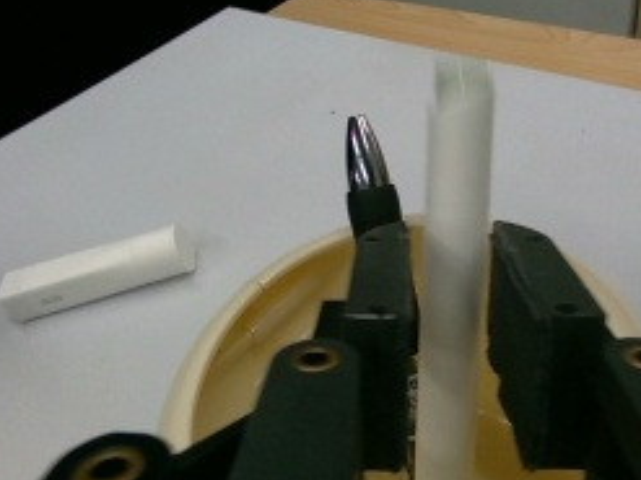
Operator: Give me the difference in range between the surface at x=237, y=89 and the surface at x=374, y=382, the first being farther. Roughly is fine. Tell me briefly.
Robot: Close to 14 inches.
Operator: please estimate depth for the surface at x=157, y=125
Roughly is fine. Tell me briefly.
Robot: Somewhere near 16 inches.
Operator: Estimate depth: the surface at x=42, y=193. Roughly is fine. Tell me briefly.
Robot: Approximately 15 inches.
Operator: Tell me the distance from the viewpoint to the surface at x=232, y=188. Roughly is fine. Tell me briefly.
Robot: Approximately 13 inches.
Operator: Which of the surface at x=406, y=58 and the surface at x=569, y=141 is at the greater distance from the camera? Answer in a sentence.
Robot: It would be the surface at x=406, y=58.
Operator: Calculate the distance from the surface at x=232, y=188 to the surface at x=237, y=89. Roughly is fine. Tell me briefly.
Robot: Estimated: 5 inches.
